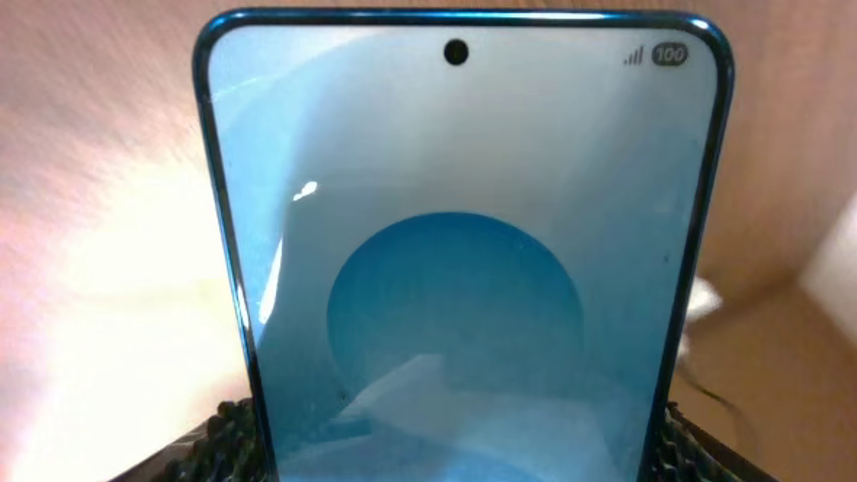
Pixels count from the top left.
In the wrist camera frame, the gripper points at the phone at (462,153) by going up.
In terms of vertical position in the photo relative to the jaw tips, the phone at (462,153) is further up.
